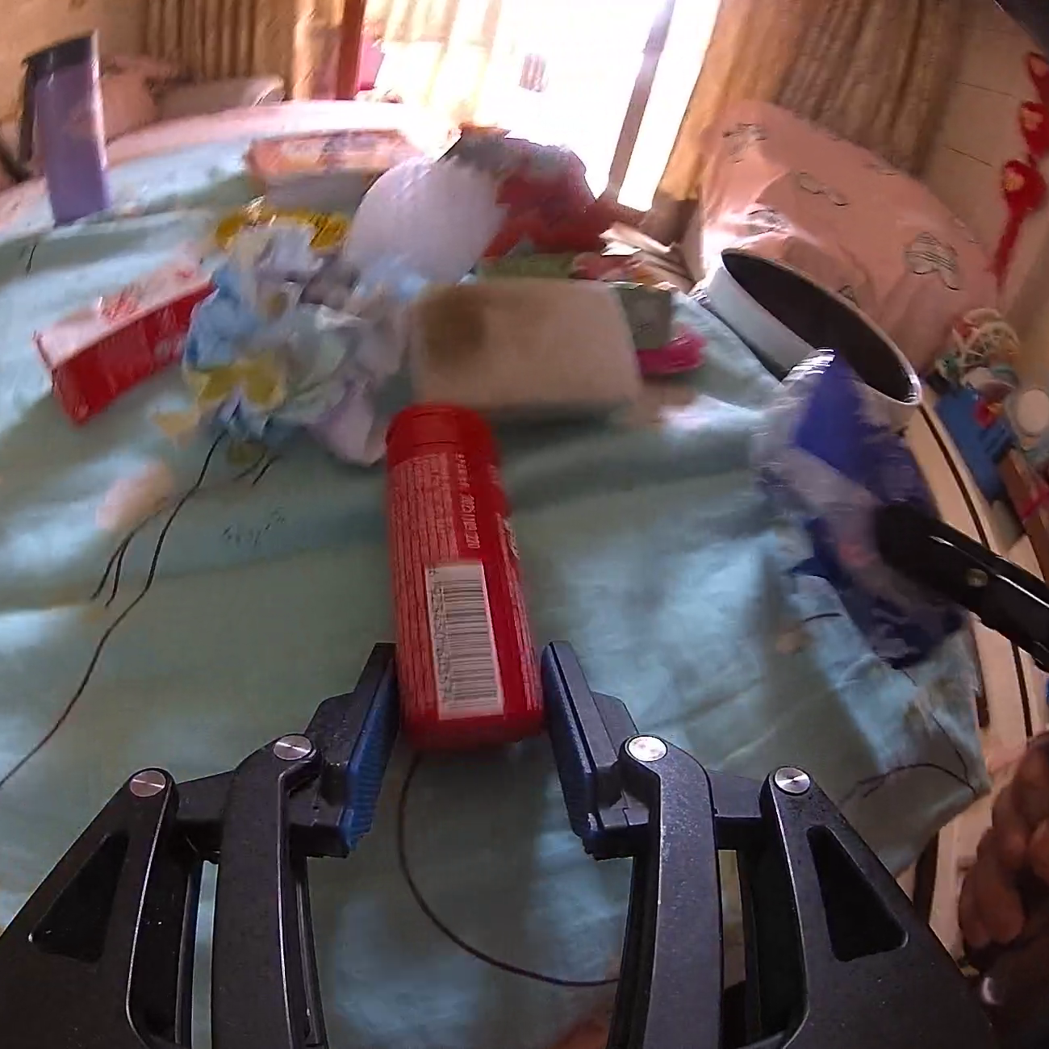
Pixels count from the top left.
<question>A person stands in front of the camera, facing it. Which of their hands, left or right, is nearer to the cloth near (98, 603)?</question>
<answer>right</answer>
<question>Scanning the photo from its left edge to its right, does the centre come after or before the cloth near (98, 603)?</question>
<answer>after</answer>
